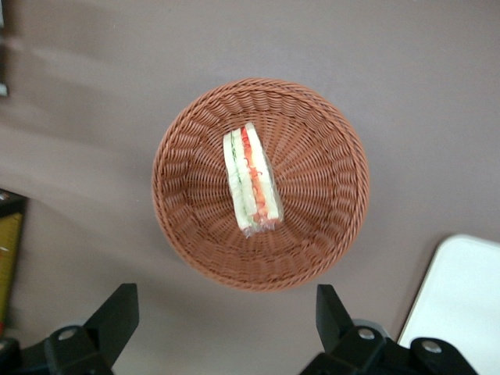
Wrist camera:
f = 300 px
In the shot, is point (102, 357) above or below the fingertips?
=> below
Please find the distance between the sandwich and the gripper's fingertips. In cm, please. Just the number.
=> 20.6
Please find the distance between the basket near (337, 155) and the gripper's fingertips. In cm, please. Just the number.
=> 30.7
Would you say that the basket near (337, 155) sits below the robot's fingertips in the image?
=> no
